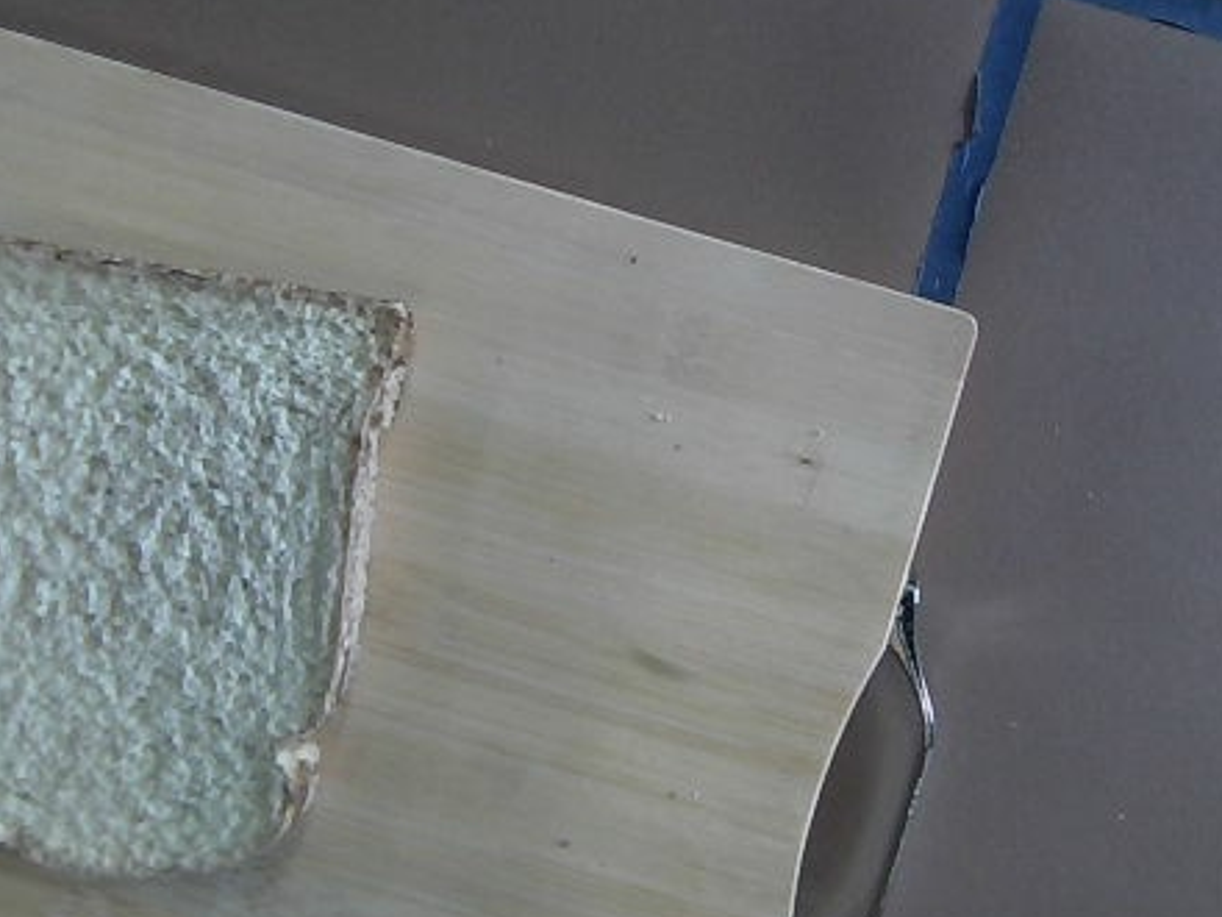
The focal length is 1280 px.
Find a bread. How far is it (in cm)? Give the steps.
Pixel: (134, 448)
Edges: (65, 867), (163, 267)
Size in the image = √((163 - 65)² + (867 - 267)²) = 608 px
Actual size ≈ 13.8 cm
Distance = focal length · actual size / size in the image = 1280 · 13.8 / 608 = 29.1 cm
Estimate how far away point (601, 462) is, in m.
0.295
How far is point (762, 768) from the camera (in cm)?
29.8
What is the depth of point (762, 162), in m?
0.310
